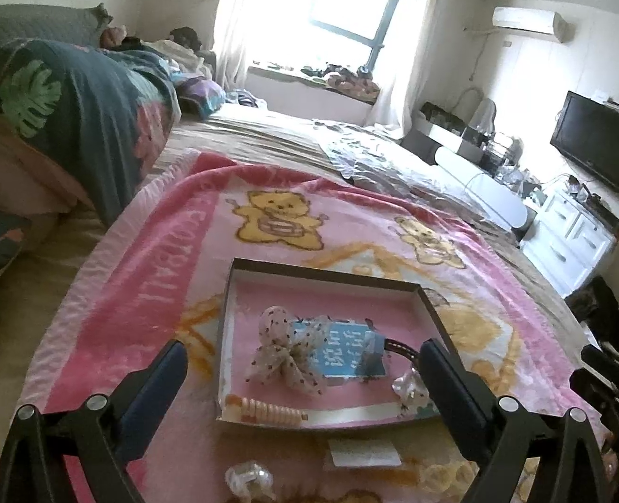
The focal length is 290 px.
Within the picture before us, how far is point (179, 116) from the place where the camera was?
0.513 meters

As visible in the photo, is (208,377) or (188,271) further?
(188,271)

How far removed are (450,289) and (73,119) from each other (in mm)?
703

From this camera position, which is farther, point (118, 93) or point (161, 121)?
point (161, 121)

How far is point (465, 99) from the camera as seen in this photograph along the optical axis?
8.281 feet

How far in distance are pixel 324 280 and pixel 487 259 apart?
1.931 ft

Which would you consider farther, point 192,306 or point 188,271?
point 188,271

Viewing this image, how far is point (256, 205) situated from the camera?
580 mm

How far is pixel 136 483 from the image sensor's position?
15.0cm

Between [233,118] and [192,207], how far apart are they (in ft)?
2.901

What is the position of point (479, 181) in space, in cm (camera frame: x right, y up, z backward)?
(128.1, 54.1, -186.3)

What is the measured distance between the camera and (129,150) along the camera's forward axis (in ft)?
1.222

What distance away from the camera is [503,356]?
41.6 cm

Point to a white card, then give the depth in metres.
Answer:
(365, 454), 0.218 metres

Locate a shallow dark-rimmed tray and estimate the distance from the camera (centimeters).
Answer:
[328, 276], 41.9 centimeters

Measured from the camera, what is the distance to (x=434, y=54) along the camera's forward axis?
226.4 centimetres

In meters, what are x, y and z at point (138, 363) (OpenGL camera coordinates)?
(-0.180, -0.117, -0.250)

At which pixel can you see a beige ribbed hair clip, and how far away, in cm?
[269,408], 24.1 cm

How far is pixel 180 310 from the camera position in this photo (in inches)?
12.88

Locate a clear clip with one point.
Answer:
[250, 477]

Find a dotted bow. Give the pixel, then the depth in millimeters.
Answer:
(288,351), 294 millimeters

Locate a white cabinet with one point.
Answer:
(574, 243)

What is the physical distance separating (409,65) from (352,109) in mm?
777
